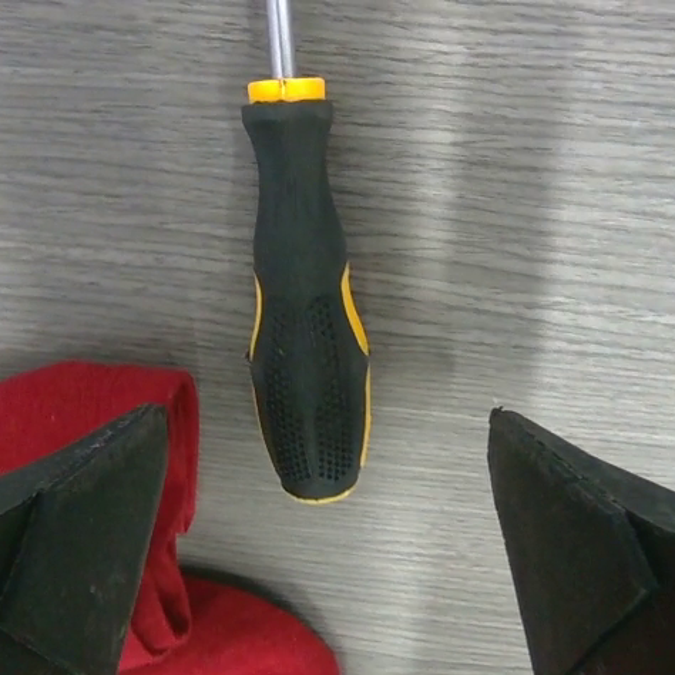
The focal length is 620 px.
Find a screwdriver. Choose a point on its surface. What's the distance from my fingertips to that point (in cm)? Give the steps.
Where the fingertips would meet: pixel (325, 419), depth ≈ 14.9 cm
Screwdriver: pixel (308, 348), depth ≈ 14.2 cm
Ahead = object depth - fingertip depth = 14.2 - 14.9 = -0.7 cm
Right of the fingertips ≈ -0.4 cm
Down from the fingertips ≈ -1.7 cm
Total distance = sqrt(ahead^2 + right^2 + down^2) = sqrt((-0.7)^2 + (-0.4)^2 + (-1.7)^2) = 1.9 cm
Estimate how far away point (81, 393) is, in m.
0.157
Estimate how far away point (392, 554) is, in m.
0.198
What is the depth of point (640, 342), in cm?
16.2
